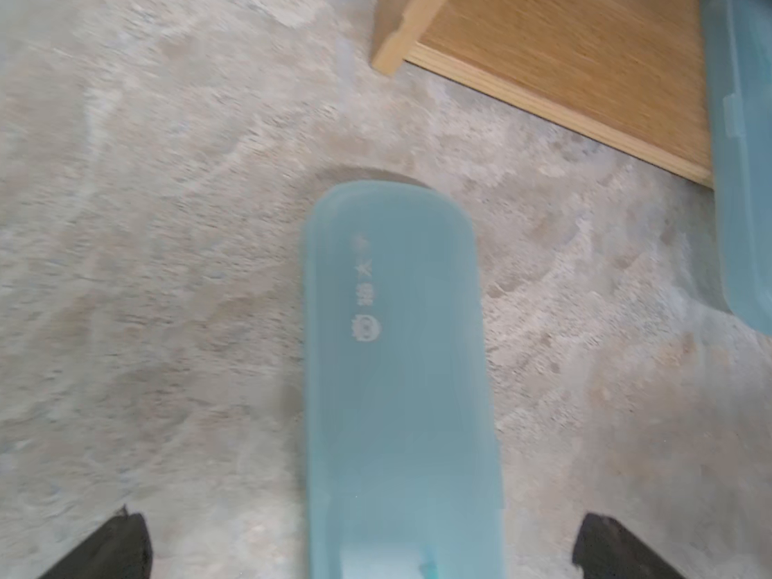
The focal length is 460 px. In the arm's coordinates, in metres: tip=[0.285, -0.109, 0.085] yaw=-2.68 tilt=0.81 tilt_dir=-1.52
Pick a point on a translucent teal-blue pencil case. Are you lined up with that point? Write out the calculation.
Translucent teal-blue pencil case: at (398, 409)
Going straight down, the gripper lands at: (281, 474)
Error right in the image: about 0.046 m
Error up in the image: about 0.021 m
Image right, in the arm's axes = (cos(yaw), sin(yaw)) = (cos(-2.68), sin(-2.68)) = (-0.895, -0.445)
Image up, in the arm's axes = (-sin(yaw), cos(yaw)) = (0.445, -0.895)
Move = error right * image right + error up * image up = 0.046 * (-0.895, -0.445) + 0.021 * (0.445, -0.895) = (-0.032, -0.039) m
New position = tip + move = (0.285, -0.109) + (-0.032, -0.039) = (0.253, -0.148) m
Length of the move = sqrt((-0.032)^2 + (-0.039)^2) = 0.050 m
Lined up (within 0.02 m)? 0.050 >= 0.02, so no
